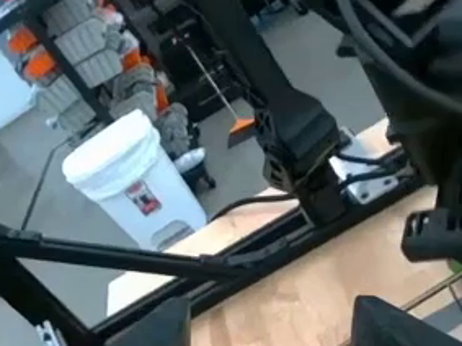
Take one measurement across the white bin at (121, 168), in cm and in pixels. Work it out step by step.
Physical size ≈ 36.6 cm
Edge pixels: (105, 210), (172, 164)
Size in the image = √((172 - 105)² + (210 - 164)²) = 81 px
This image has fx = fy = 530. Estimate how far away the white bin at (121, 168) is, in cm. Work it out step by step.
Depth = focal length × physical size / size in the image = 530 × 36.6 / 81 = 239.5 cm
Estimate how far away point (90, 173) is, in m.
2.226
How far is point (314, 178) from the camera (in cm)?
61.4
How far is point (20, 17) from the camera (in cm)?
226.8
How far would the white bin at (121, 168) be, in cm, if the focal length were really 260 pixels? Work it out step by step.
Depth = focal length × physical size / size in the image = 260 × 36.6 / 81 = 117.5 cm
